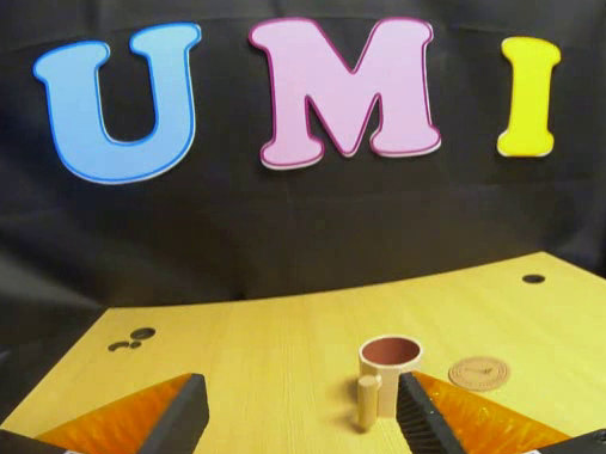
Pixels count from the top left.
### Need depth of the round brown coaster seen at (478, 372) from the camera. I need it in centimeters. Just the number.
48.3

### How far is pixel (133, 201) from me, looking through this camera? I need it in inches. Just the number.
26.7

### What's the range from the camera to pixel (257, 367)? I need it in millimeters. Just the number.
563

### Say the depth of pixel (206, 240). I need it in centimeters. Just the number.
72.7

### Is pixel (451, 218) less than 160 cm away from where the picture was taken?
Yes

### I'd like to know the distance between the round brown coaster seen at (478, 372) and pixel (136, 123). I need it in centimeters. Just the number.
73.2

